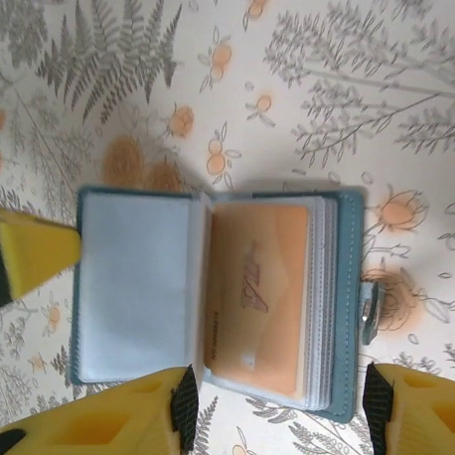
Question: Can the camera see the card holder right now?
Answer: yep

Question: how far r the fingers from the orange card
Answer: 9.3cm

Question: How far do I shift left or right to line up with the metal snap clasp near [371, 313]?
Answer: right by 4.1cm

